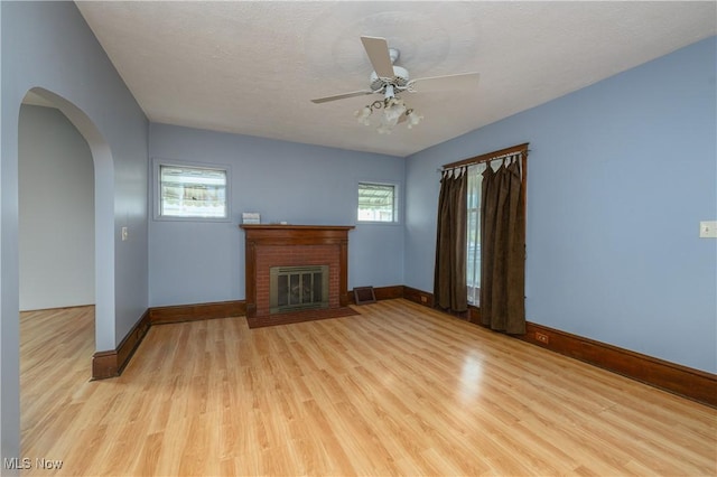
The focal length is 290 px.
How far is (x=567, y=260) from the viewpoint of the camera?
302cm

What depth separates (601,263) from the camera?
275cm

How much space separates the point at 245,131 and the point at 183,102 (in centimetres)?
102

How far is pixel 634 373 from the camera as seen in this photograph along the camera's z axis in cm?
248

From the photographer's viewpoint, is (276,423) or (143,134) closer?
(276,423)

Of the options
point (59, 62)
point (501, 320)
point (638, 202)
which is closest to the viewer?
point (59, 62)

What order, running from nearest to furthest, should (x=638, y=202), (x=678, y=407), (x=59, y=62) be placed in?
(x=59, y=62)
(x=678, y=407)
(x=638, y=202)

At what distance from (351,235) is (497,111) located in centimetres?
290

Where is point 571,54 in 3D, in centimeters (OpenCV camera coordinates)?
(171, -147, 231)

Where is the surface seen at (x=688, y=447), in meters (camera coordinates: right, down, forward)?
(1.95, 1.24, 1.71)

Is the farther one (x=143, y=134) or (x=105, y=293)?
(x=143, y=134)

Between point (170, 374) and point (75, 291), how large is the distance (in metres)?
3.01

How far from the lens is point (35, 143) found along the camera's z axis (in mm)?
3934

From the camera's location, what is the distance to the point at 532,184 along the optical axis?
10.9ft

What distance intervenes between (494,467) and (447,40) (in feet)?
9.03

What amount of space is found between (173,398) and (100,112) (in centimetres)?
225

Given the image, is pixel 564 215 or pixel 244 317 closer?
pixel 564 215

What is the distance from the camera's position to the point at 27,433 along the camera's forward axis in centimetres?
172

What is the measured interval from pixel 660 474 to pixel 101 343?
3868 mm

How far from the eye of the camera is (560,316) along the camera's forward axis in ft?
10.0

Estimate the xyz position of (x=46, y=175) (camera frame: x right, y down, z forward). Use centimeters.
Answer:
(-434, -88, 402)

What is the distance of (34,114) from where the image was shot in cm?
393

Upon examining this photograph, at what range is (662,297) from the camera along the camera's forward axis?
2363mm
